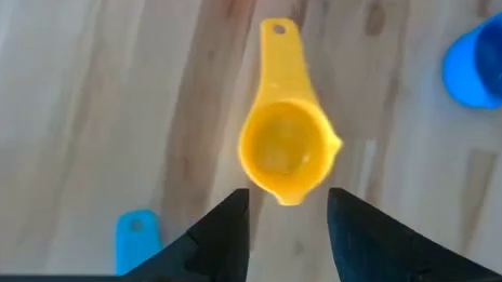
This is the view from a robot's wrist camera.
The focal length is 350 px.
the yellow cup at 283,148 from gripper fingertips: 0.186 m
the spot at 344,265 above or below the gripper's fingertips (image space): below
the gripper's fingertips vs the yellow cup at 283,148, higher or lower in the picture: lower
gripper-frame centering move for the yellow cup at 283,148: right by 0.009 m, down by 0.048 m
